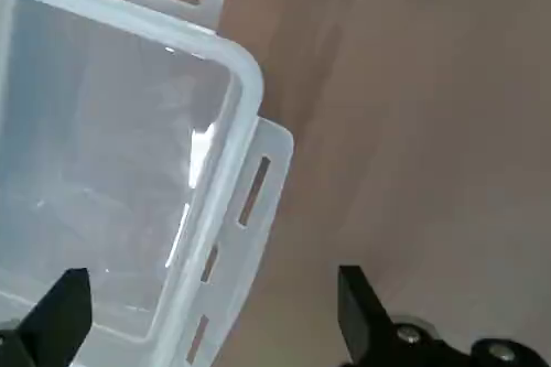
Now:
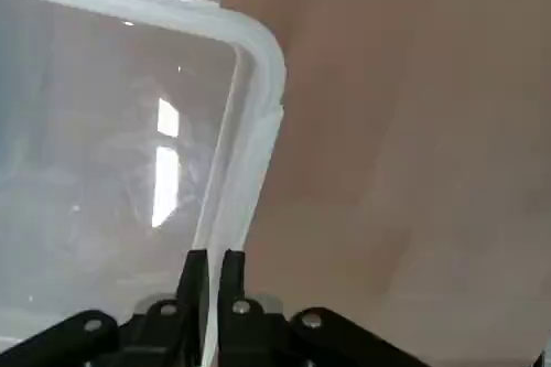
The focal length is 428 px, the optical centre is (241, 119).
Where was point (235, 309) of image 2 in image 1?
on the gripper
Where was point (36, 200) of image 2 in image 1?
[53, 182]
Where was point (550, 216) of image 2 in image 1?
[526, 262]
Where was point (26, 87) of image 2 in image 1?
[58, 84]
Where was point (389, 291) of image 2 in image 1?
hidden
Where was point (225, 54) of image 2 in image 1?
[229, 74]
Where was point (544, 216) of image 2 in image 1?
[521, 261]
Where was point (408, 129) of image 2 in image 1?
[390, 160]
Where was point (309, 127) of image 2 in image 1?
[299, 147]
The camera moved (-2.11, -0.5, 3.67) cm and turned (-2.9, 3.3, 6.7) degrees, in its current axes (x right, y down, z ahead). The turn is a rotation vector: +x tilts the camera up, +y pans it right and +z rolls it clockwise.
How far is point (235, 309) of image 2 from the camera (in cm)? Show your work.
Same point in image 1: it moves with the camera, so can't triangulate
Depth ≈ 10.8 cm
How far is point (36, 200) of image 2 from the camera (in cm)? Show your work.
Same point in image 1: (53, 182)
Lens distortion: small
With the camera's turn undone = (53, 182) rotated by (2.9, -3.3, -6.7) degrees = (32, 185)
Disparity in y = 185 - 200 = -15 px
Pixels from centre = 185 - 119 = 66 px
Depth = (focal length × move down - pixels from centre × move ahead) / disparity = (428 × (-0.5) - 66 × 3.67) / (-15) = (-214 - 242.22) / (-15) = -456.22 / (-15) = 30.4 cm
